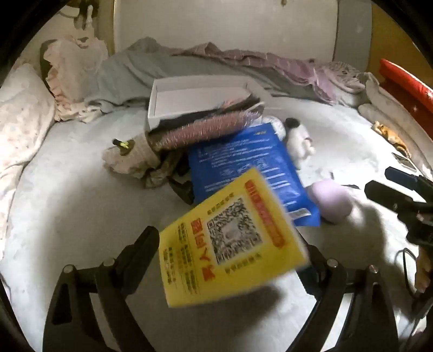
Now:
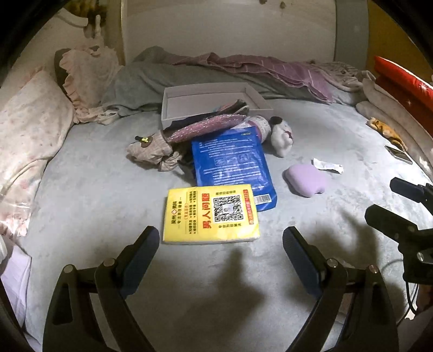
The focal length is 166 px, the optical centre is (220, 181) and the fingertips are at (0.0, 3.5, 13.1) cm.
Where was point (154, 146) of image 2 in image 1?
[136, 154]
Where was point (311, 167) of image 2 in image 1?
[334, 183]
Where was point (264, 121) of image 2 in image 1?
[278, 123]
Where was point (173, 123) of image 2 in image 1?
[162, 123]
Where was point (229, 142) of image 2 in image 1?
[239, 144]
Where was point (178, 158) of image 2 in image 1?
[168, 172]
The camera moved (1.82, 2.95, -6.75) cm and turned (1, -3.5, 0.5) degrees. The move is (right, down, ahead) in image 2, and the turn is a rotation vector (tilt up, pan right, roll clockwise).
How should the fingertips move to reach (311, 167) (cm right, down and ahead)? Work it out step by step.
Same point in image 1: (334, 183)
Lens distortion: too large to triangulate
Depth by eye: about 24.4 cm
Right of the camera: about 15.0 cm
Down from the camera: about -2.3 cm
From the fingertips = (right, down, depth) - fingertips = (15.0, -2.3, 24.4) - (0.0, 3.5, 13.1) = (15.0, -5.8, 11.3) cm
Between the fingers? no
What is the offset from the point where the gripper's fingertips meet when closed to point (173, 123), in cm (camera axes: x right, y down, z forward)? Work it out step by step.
Same point in image 1: (162, 123)
Lens distortion: small
With the camera's turn undone = (162, 123) rotated by (-1, 3.5, -0.5) degrees = (173, 128)
Disparity in y = 128 - 123 = 5 px, too small to triangulate
Depth by eye: about 23.4 cm
Right of the camera: about -7.0 cm
Down from the camera: about -8.7 cm
From the fingertips = (right, down, depth) - fingertips = (-7.0, -8.7, 23.4) - (0.0, 3.5, 13.1) = (-7.0, -12.2, 10.3) cm
Between the fingers? no
